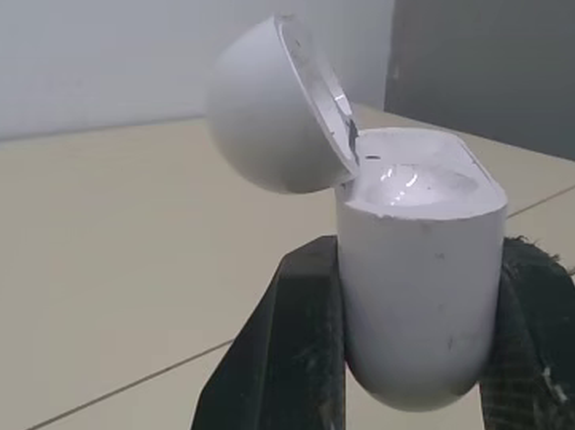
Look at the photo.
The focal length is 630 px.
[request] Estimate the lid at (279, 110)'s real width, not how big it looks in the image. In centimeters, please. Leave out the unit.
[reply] 1.7
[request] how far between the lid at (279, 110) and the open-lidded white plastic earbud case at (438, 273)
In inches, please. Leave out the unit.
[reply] 1.0
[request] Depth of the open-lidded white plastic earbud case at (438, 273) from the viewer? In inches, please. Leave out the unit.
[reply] 2.8
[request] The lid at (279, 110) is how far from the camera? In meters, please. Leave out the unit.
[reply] 0.069
